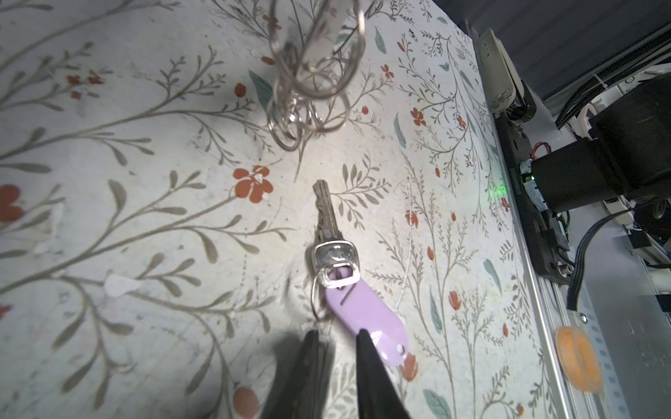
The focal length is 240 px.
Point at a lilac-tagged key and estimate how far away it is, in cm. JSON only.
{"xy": [355, 303], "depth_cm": 11.0}
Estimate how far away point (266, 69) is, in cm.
13.7
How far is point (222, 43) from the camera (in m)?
0.126
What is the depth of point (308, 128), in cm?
13.7
